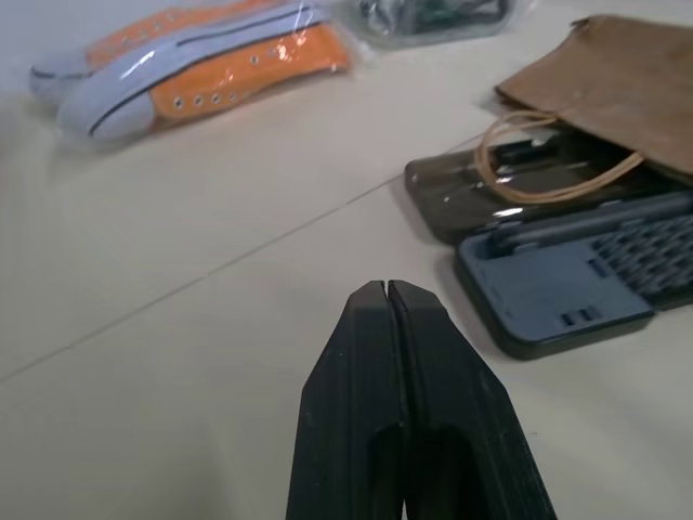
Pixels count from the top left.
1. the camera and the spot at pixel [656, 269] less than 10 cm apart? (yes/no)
no
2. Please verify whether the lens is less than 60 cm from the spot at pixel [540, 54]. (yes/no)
yes
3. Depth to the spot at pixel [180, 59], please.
about 33.5 cm
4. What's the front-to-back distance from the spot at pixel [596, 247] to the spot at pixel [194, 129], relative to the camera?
about 13.9 cm
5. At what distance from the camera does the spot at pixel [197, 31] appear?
about 34.6 cm
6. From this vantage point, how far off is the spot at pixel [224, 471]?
about 17.5 cm
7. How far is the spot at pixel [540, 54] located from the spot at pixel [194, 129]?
about 36.3 cm
